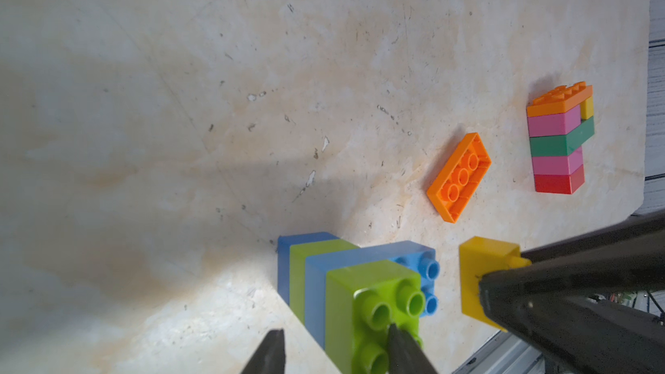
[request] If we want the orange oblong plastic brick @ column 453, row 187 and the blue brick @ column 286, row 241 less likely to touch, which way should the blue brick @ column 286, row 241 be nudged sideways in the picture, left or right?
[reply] left
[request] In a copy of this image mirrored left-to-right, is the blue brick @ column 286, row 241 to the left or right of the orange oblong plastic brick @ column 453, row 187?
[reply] right
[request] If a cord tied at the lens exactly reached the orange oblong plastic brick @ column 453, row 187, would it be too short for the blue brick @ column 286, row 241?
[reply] no
